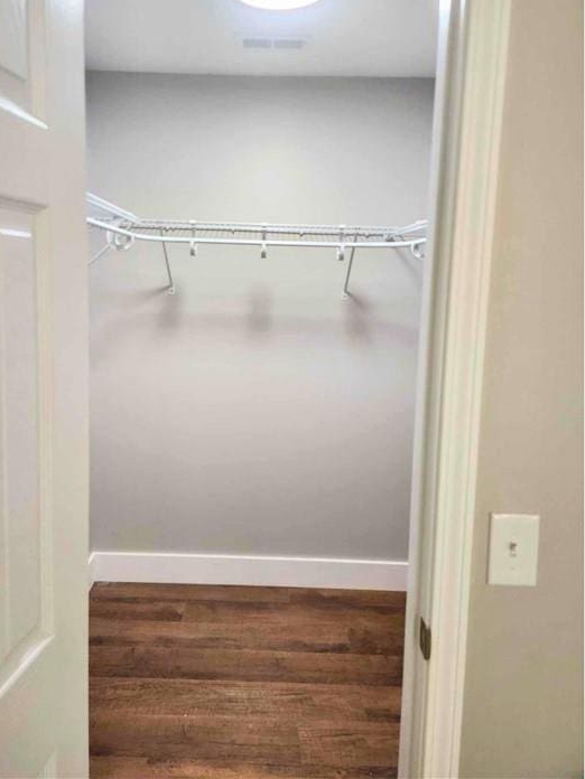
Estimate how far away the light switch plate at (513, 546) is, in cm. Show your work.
Endpoints: (513, 513), (513, 587)
True size ≈ 12.1 cm
Size in pixels = 587 − 513 = 74 px
Focal length ≈ 520 px
Distance from the camera = focal length × true size / size in pixels = 520 × 12.1 / 74 = 85.0 cm
